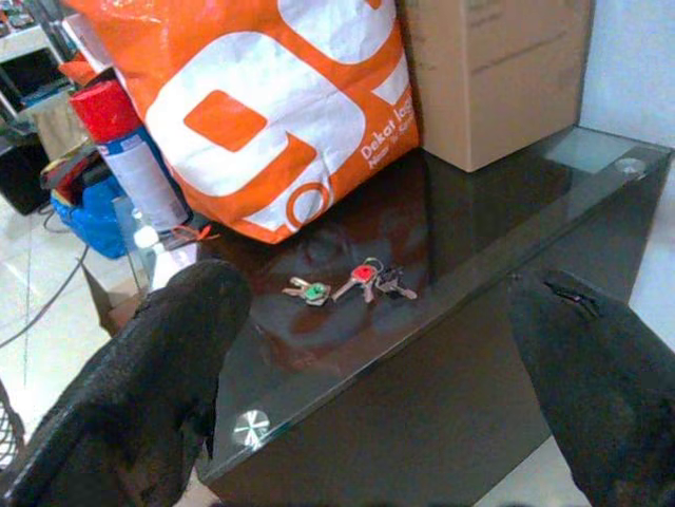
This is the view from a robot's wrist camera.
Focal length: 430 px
* **distance camera to the tabletop located at x=547, y=201:** 17 inches
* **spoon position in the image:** can't see any spoon
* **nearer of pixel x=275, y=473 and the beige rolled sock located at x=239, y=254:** can't see any beige rolled sock
* **3D dist pixel x=462, y=145 to pixel x=162, y=409:** 19 inches
